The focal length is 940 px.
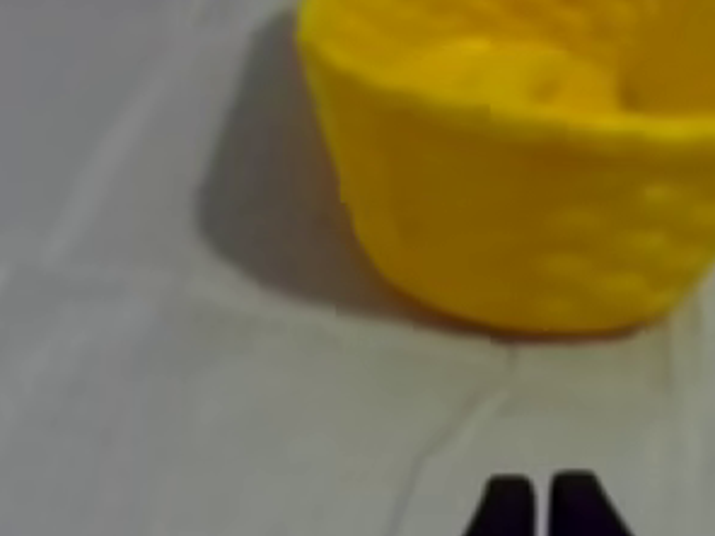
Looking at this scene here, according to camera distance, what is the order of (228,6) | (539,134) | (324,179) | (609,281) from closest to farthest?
(539,134) → (609,281) → (324,179) → (228,6)

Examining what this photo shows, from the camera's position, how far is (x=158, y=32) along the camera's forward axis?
0.558m

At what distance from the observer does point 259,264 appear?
41.0 cm

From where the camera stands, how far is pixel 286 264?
408mm

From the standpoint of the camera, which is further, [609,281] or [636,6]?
[636,6]

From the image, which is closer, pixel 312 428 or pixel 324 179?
pixel 312 428

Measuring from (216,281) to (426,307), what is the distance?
0.091 m

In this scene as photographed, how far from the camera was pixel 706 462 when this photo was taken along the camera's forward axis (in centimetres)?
33.3

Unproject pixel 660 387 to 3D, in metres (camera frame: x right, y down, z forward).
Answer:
(0.122, 0.048, 0.361)

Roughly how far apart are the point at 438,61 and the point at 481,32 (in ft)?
0.109

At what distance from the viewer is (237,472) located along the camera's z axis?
327 millimetres

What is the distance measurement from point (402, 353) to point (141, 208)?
15.0 centimetres

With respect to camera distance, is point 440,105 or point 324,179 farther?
point 324,179

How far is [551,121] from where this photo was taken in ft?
0.931

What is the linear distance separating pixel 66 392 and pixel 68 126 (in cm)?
18.6

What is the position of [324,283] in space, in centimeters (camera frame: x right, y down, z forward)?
(-1.4, 0.7, 40.0)

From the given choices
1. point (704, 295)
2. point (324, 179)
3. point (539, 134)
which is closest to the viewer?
point (539, 134)

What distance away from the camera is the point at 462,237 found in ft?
1.100

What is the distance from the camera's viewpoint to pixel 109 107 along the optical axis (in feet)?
1.634

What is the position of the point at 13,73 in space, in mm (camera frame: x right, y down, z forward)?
(-209, -117, 526)

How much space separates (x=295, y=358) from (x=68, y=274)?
0.378 ft

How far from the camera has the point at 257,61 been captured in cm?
53.3

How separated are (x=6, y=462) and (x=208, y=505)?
8.2cm
